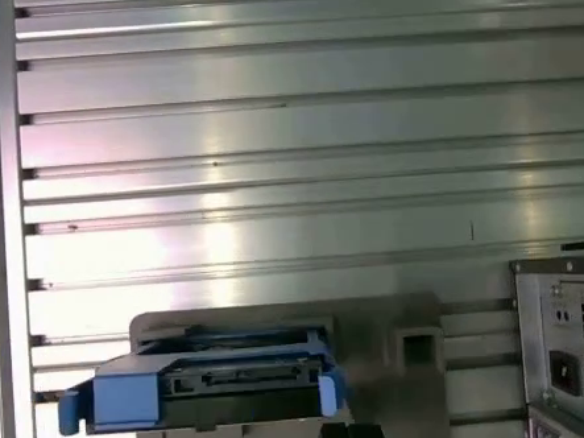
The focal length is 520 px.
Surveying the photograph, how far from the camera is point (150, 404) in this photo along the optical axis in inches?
8.28

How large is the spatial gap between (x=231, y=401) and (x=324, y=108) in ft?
0.77

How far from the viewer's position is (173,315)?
367 millimetres

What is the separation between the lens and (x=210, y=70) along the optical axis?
1.274 feet

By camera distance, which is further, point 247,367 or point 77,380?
point 77,380

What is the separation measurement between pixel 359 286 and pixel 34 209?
239 millimetres

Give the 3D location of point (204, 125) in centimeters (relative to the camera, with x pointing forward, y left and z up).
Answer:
(38.4, 6.2, 6.7)

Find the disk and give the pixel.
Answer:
(227, 385)

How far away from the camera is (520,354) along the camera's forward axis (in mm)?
362

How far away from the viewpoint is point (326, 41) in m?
0.39

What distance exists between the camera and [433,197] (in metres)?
0.38

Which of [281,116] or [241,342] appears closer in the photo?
[241,342]

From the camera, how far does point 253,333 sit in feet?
1.11

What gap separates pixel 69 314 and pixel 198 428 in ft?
0.66

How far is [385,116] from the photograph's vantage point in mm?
382

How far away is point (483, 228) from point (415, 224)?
49 millimetres

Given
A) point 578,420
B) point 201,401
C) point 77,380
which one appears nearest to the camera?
point 201,401

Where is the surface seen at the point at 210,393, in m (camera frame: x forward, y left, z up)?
(0.215, 0.034, -0.073)
